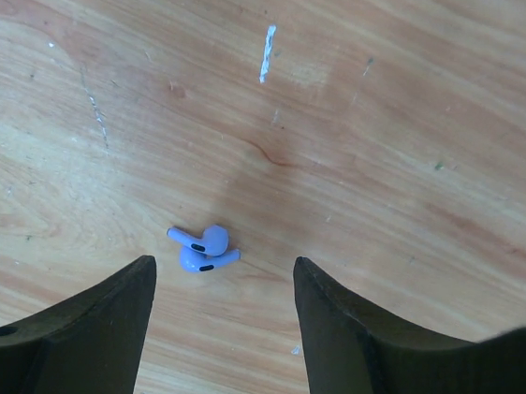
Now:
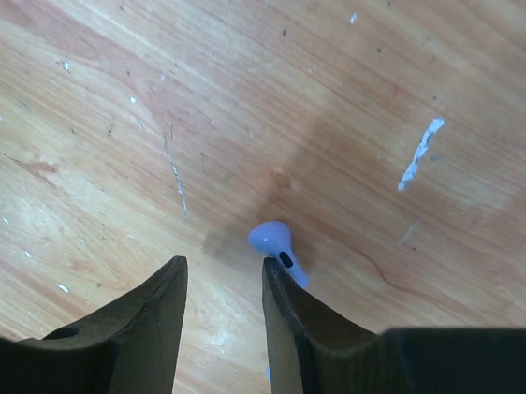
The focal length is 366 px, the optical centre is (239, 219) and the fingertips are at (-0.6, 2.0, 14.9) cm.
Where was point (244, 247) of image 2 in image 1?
[159, 159]
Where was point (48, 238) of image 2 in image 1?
out of view
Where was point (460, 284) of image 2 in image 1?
[320, 149]
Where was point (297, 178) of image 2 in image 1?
[189, 87]
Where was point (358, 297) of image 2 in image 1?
[255, 181]
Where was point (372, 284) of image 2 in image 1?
[262, 167]
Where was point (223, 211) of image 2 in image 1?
[136, 129]
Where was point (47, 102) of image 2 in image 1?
out of view
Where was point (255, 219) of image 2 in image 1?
[163, 130]
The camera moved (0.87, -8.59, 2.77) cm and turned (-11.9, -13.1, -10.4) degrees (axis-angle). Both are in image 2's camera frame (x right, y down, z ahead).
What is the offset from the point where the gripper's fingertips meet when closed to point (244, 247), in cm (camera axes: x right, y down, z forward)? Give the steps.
In image 1: (159, 159)
Lens distortion: small
With the camera's turn undone = (159, 159) rotated by (11.9, 13.1, 10.4) degrees = (261, 73)
Parallax in y = 73 - 247 = -174 px
Pixels from centre = 73 - 219 = -146 px
Depth = (focal length · move down - pixels from centre · move ahead) / parallax = (366 · (-8.59) - (-146) · 2.77) / (-174) = (-3143.94 - (-404.42)) / (-174) = -2739.52 / (-174) = 15.7 cm
Right of the camera = (x - centre x) · depth / focal length = (244 - 239) · 15.7 / 366 = 0.2 cm
Down from the camera = (y - centre y) · depth / focal length = (247 - 219) · 15.7 / 366 = 1.2 cm
Offset = (right, down, depth) - fingertips = (0.2, 1.2, 15.7) - (-0.6, 2.0, 14.9) = (0.8, -0.8, 0.8) cm
If I closed now, would that point be between the fingertips? maybe
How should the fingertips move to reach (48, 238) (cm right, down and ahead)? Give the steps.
In image 1: out of view, so can't triangulate
Depth ≈ 18.7 cm
Right of the camera = (x - centre x) · depth / focal length = (48 - 239) · 18.7 / 366 = -9.8 cm
Down from the camera = (y - centre y) · depth / focal length = (238 - 219) · 18.7 / 366 = 1.0 cm
Offset = (right, down, depth) - fingertips = (-9.8, 1.0, 18.7) - (-0.6, 2.0, 14.9) = (-9.2, -1.0, 3.8) cm
If I closed now, would that point be between the fingertips? no
